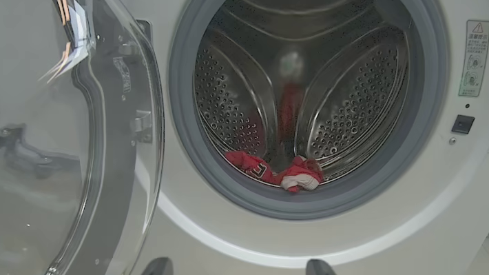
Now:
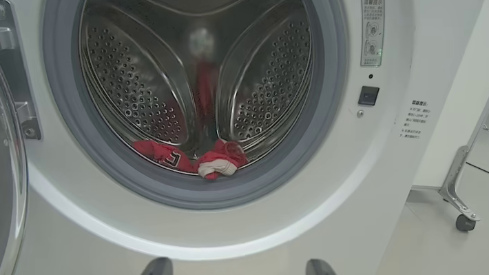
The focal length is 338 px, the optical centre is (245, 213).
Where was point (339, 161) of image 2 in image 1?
[425, 186]
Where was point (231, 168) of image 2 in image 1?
[314, 183]
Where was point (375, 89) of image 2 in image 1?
[470, 119]
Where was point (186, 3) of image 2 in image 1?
[280, 27]
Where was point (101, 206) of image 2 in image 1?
[194, 206]
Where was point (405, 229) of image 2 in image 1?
[474, 265]
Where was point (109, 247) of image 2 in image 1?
[196, 244]
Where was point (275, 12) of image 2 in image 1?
[365, 39]
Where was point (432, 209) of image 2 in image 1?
out of view
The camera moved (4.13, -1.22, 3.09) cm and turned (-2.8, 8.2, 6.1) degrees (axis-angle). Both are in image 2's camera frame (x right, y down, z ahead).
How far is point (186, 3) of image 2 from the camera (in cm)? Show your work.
Same point in image 1: (280, 27)
Lens distortion: too large to triangulate
Depth by eye ≈ 58.8 cm
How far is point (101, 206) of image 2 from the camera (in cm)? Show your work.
Same point in image 1: (194, 206)
Lens distortion: small
Without the rotation = (194, 206) rotated by (2.8, -8.2, -6.1) degrees = (142, 197)
Shift in x = 142 − 101 = 41 px
Pixels from centre = 142 − 245 = -103 px
Depth = (focal length × move right − pixels from centre × move ahead) / shift = (338 × 4.13 − (-103) × 3.09) / 41 = (1395.94 − (-318.27)) / 41 = 1714.21 / 41 = 41.8 cm
